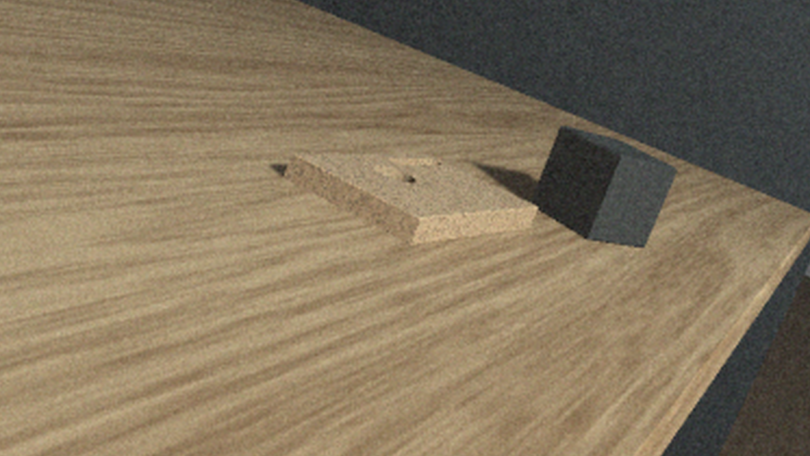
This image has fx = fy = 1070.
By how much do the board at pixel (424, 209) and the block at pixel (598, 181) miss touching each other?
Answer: 3.8 cm
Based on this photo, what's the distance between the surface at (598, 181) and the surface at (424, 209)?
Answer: 14.9 cm
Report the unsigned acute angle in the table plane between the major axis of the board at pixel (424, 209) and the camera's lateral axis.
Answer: 58°
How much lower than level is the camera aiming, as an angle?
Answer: 15°
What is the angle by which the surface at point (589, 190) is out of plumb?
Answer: 0°
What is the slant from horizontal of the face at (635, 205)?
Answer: 90°
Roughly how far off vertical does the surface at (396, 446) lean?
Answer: 90°
